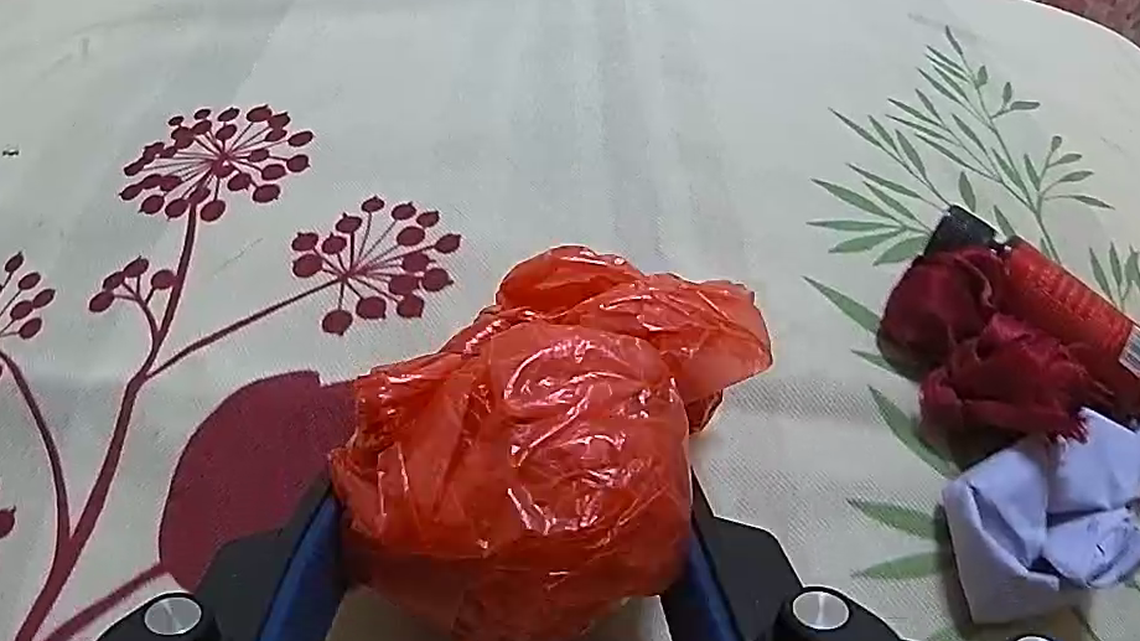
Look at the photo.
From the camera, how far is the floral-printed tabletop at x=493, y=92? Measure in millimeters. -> About 228 millimeters from the camera.
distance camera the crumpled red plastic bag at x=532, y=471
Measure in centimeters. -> It's 9.1 centimeters away.
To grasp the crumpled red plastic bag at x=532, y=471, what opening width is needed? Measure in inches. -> About 1.8 inches, judging by the image.
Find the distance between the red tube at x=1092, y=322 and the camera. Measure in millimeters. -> It's about 138 millimeters away.
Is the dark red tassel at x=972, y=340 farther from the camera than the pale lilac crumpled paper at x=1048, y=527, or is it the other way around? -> That's the dark red tassel.
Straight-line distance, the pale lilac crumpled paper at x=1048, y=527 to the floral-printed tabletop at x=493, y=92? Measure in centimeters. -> 18.9 centimeters or so.
